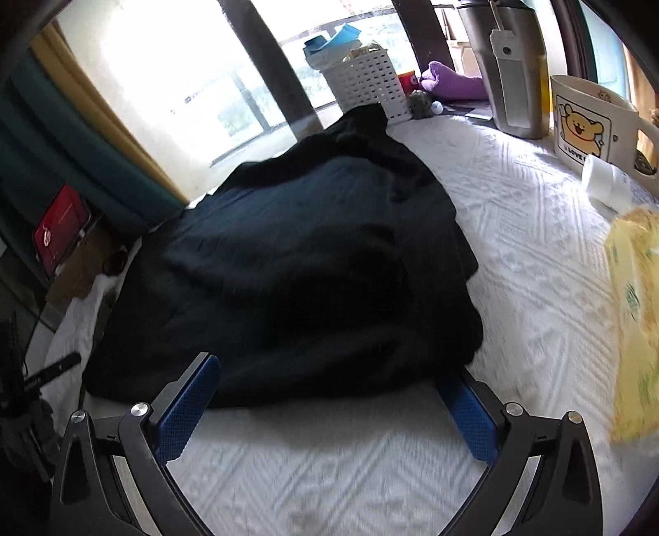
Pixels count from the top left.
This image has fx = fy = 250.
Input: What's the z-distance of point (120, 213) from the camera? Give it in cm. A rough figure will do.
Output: 44 cm.
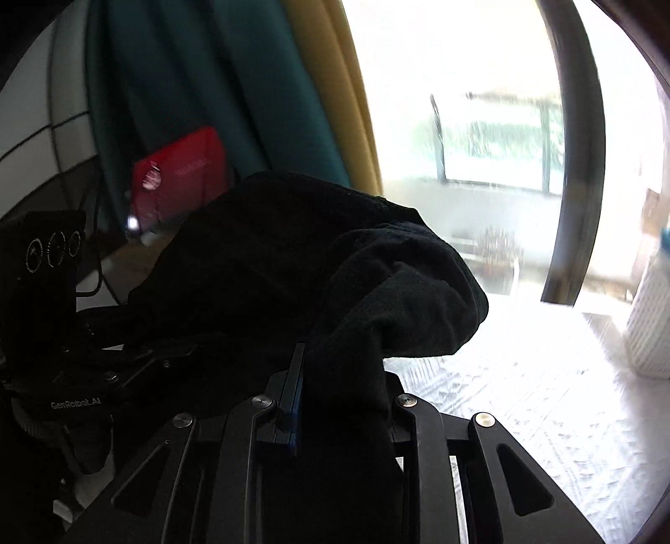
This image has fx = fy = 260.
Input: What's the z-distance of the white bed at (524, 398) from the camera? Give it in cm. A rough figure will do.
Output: 18 cm.
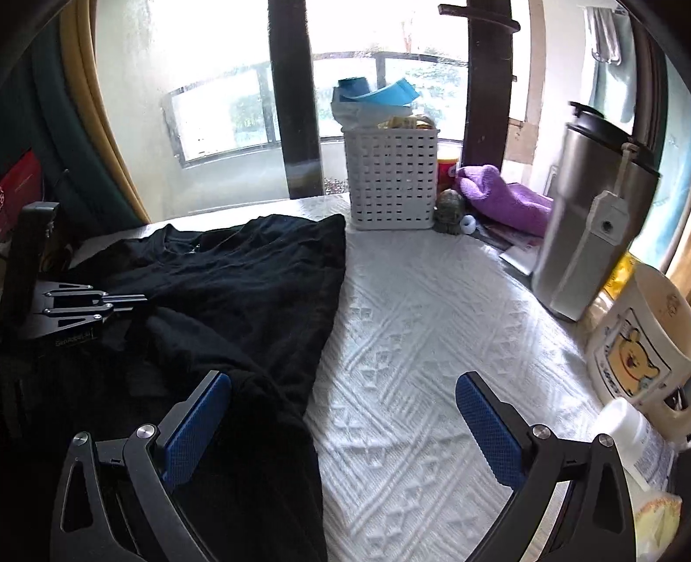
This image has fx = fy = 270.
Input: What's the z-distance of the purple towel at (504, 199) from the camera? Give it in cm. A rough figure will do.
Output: 24 cm.
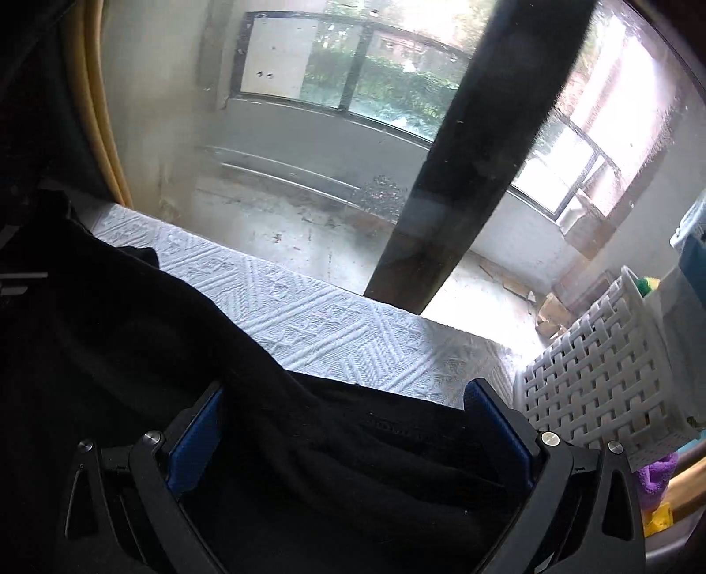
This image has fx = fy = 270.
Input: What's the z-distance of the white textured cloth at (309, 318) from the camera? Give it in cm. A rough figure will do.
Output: 14 cm.
